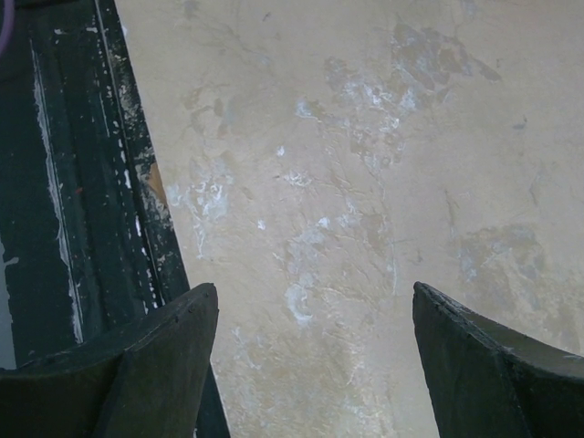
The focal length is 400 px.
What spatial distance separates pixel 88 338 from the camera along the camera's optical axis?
322 mm

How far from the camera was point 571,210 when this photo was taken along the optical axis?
33.8 centimetres

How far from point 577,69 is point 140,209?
444 millimetres

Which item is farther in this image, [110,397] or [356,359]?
[356,359]

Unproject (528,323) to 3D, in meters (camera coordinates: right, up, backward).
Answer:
(0.196, -0.087, -0.312)

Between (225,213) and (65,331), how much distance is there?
0.156m

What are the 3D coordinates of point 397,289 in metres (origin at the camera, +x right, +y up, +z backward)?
(0.088, -0.059, -0.324)

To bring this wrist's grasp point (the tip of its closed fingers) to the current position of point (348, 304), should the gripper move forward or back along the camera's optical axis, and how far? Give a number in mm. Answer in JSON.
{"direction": "forward", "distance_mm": 175}

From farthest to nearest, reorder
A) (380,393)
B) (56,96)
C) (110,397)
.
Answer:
(56,96)
(380,393)
(110,397)

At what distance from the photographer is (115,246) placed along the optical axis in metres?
0.345

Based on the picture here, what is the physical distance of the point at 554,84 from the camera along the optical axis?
374 mm

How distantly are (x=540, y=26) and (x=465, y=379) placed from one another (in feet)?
1.448

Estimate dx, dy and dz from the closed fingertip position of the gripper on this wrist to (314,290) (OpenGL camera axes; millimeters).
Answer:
(10, -31, -179)

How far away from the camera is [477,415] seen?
85mm

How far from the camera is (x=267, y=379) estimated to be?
309mm

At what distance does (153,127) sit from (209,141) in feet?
0.176

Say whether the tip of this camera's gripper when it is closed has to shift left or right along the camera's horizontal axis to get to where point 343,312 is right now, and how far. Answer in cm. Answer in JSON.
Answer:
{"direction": "right", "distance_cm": 3.4}

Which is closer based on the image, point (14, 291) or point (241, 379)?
point (241, 379)

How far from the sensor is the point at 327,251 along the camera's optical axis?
335 mm

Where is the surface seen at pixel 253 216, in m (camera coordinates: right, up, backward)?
(-0.033, 0.002, -0.346)

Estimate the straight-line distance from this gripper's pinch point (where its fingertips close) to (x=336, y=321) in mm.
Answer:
182

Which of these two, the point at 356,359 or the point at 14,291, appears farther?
the point at 14,291

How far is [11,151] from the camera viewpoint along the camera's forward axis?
0.369 meters

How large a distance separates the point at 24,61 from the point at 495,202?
46.1 cm

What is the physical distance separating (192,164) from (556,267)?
331 mm

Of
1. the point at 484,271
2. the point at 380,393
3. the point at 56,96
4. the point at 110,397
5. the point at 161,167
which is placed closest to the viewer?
the point at 110,397

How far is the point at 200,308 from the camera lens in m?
0.125
